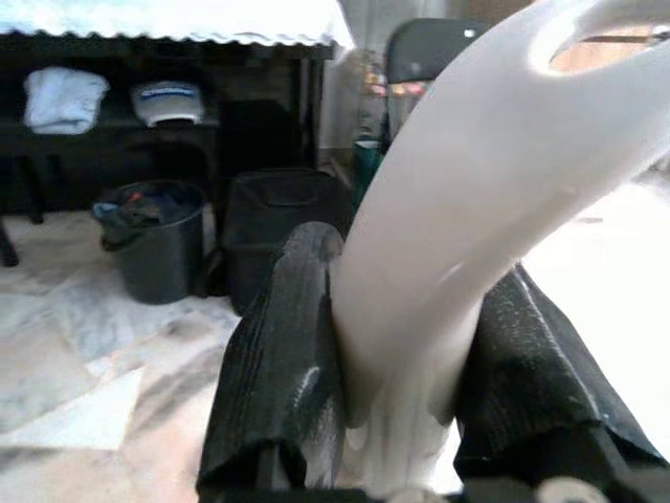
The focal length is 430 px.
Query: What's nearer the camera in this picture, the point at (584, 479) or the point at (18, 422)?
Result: the point at (584, 479)
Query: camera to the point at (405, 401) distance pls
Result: 64 mm
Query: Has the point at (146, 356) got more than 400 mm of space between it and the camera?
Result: yes
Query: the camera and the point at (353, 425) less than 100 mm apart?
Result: yes
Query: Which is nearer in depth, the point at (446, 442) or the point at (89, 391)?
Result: the point at (446, 442)
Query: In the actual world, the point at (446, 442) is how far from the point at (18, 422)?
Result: 1101 mm
